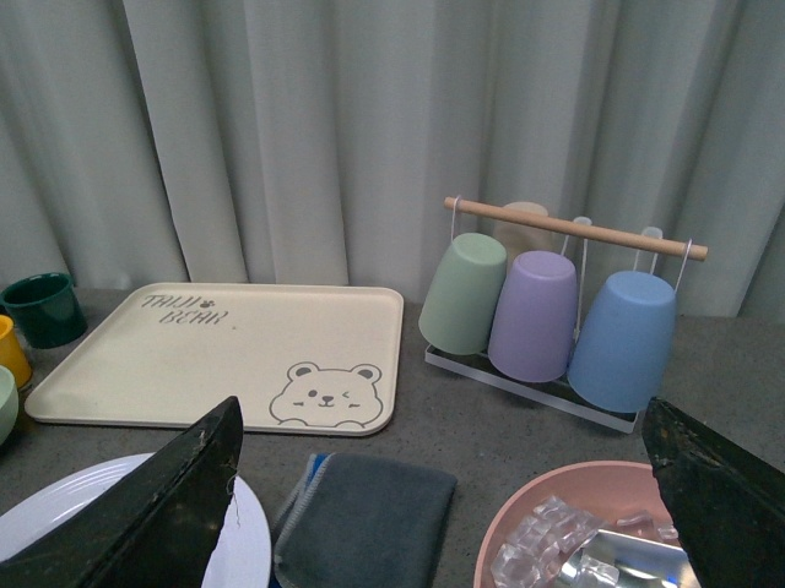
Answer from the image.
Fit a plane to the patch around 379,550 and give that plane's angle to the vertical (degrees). 87
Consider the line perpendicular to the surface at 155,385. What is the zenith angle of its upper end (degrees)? 1
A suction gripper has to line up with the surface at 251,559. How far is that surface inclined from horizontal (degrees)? 22
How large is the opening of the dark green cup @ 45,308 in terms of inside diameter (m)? 0.07
